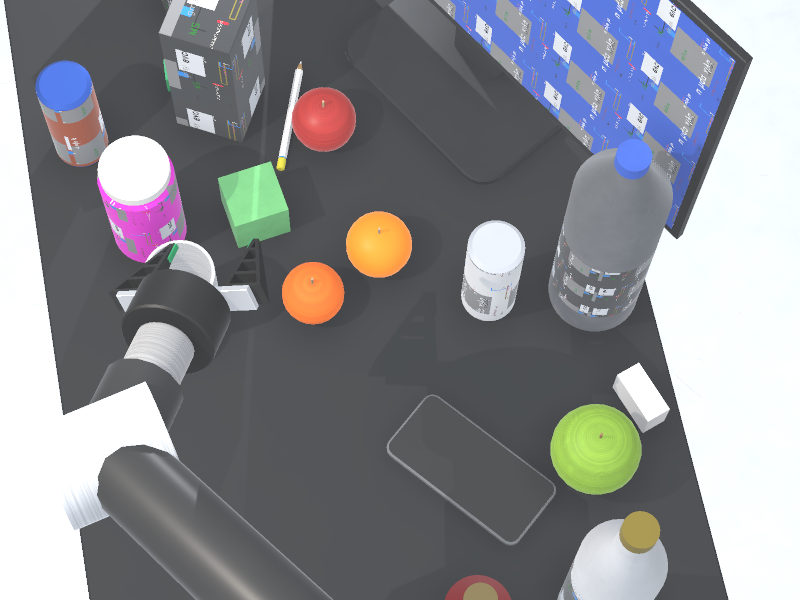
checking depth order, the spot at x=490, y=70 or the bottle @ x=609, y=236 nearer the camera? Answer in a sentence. Comparing the spot at x=490, y=70 and the bottle @ x=609, y=236, the smaller distance from the camera belongs to the bottle @ x=609, y=236.
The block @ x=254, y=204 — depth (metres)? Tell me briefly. The camera is separated from the block @ x=254, y=204 by 1.86 meters.
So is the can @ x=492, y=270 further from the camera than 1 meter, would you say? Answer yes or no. Yes.
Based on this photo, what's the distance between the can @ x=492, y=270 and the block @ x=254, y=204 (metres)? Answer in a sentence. The real-world distance between the can @ x=492, y=270 and the block @ x=254, y=204 is approximately 0.26 meters.
